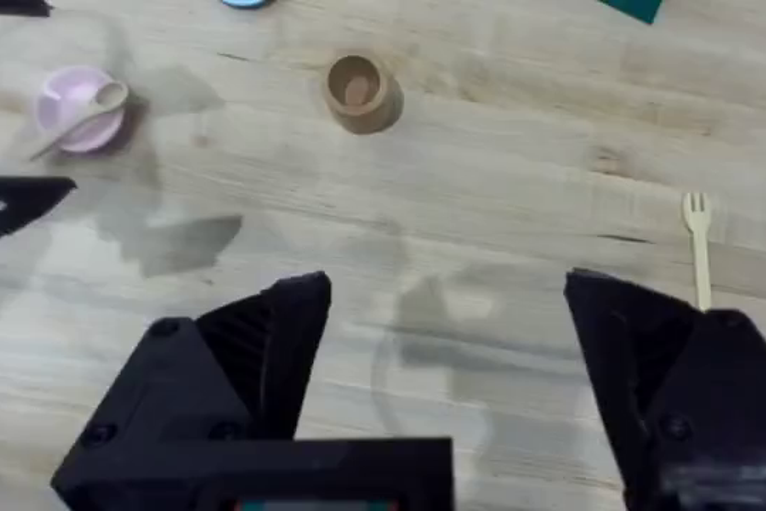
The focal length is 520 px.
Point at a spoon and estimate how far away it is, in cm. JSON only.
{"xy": [112, 94], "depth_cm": 46.6}
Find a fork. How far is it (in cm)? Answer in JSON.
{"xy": [695, 205], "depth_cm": 49.2}
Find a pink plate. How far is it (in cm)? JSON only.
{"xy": [71, 87], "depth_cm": 47.1}
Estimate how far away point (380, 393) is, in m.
0.471
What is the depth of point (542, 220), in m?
0.488
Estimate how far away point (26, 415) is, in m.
0.456
